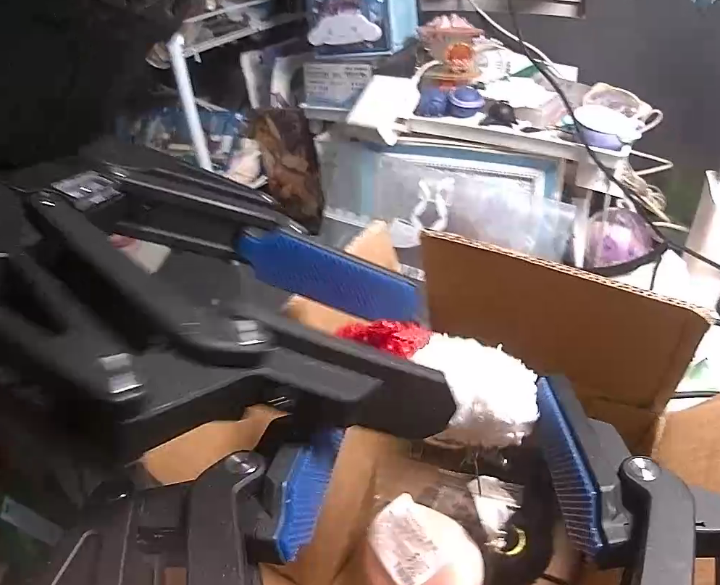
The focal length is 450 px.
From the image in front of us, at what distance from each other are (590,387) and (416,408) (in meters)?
0.14

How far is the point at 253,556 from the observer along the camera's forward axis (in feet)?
0.22

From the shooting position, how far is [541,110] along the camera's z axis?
33.7cm

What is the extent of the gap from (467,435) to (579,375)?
0.366ft

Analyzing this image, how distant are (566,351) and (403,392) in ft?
0.41

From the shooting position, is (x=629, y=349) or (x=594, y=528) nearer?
(x=594, y=528)

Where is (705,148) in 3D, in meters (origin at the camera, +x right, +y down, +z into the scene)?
(0.374, -0.157, 0.362)

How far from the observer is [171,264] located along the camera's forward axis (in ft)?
1.79

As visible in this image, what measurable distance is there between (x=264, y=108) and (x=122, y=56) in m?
0.41

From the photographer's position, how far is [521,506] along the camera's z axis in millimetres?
186

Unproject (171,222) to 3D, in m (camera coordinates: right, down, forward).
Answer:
(-0.058, -0.020, 0.127)

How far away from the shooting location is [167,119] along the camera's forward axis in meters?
0.52

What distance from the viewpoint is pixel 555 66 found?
0.41 meters

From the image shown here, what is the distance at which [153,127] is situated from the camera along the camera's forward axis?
1.742 feet

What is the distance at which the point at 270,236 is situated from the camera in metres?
0.14

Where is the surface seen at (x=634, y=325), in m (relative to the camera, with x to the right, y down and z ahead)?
(0.109, 0.015, 0.154)

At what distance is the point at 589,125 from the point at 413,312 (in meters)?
0.25

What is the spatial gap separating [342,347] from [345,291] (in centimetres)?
5.4

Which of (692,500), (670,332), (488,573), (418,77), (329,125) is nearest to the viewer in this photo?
(692,500)

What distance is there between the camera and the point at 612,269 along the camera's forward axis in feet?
0.99

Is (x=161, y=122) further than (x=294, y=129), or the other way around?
(x=161, y=122)

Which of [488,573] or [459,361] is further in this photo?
[488,573]

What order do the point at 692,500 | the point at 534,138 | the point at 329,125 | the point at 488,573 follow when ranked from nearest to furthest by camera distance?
1. the point at 692,500
2. the point at 488,573
3. the point at 534,138
4. the point at 329,125
